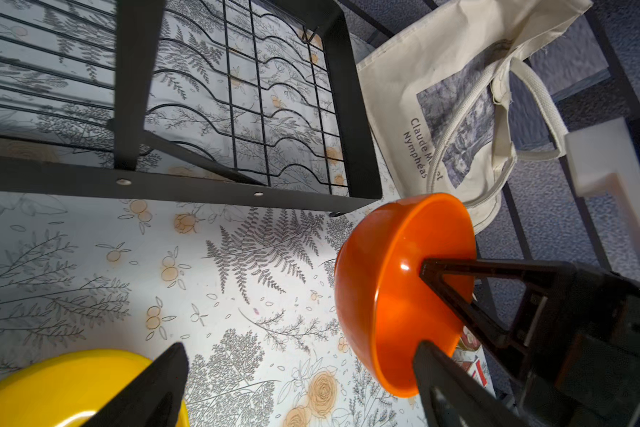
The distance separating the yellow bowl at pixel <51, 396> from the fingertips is 12.8 centimetres.
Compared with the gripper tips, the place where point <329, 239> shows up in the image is higher.
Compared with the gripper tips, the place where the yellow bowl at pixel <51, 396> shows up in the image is lower.
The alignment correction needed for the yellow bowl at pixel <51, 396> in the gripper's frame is 12.2 centimetres to the left and 4.0 centimetres down.
